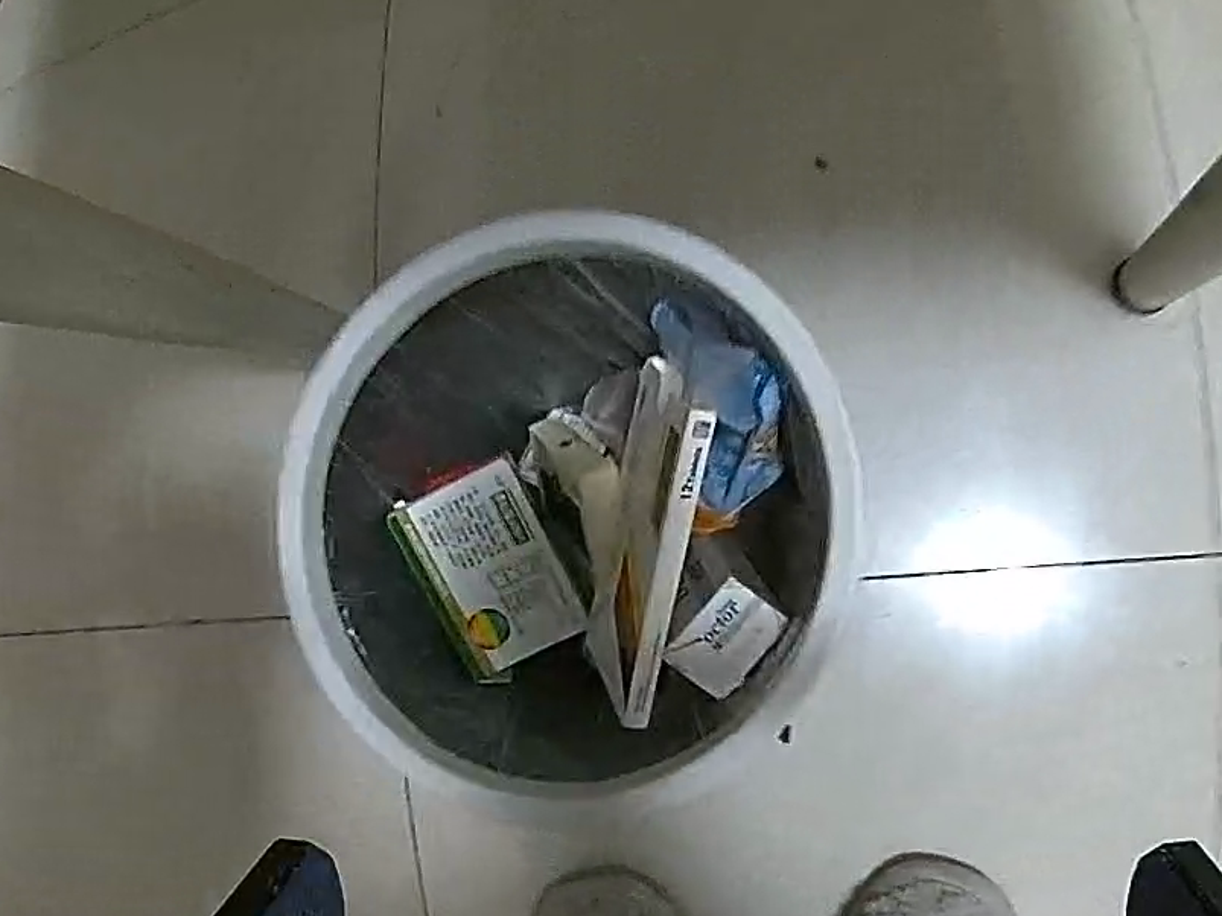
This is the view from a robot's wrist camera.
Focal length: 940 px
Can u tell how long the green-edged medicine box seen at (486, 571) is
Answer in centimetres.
Roughly 9.1 cm.
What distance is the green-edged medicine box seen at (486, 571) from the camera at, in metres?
0.430 m from the camera.
